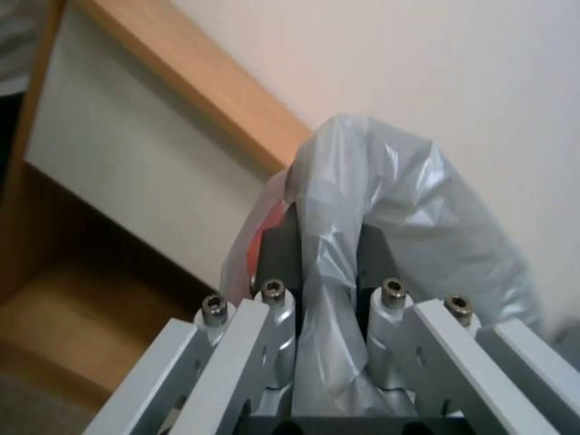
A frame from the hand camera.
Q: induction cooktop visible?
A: no
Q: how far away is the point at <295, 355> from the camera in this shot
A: 0.098 m
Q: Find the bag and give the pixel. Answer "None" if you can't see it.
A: <387, 187>
